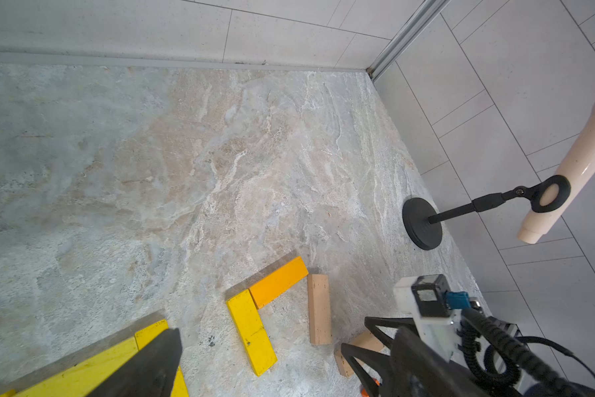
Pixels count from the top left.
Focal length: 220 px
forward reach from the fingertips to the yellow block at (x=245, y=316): 12.5 centimetres
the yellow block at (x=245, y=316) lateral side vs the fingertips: Left
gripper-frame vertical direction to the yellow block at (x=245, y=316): Down
